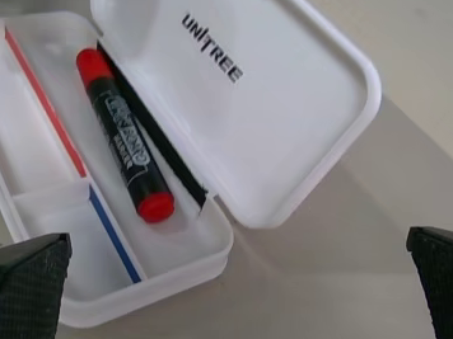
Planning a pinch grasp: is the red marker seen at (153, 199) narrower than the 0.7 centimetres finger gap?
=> Nope.
